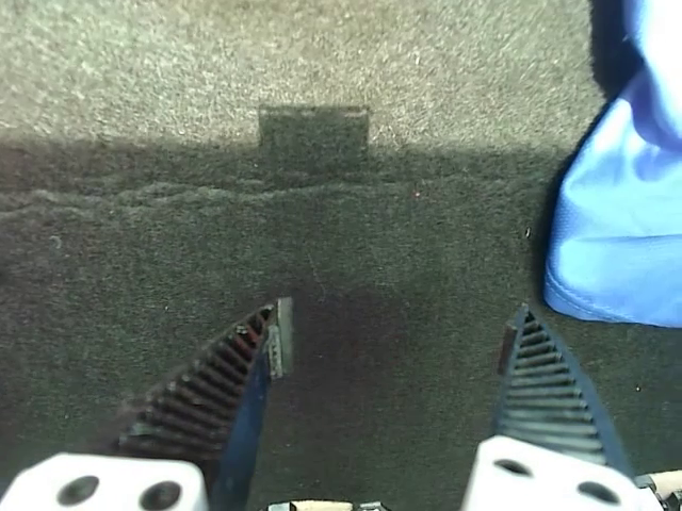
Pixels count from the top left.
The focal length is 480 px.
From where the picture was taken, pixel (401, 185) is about 7.2 inches away.
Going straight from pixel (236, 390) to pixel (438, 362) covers 5.9 inches.
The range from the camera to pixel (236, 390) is 3.9 inches.
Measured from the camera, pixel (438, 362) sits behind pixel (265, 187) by 2.0 inches.
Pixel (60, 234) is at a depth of 7.3 inches.
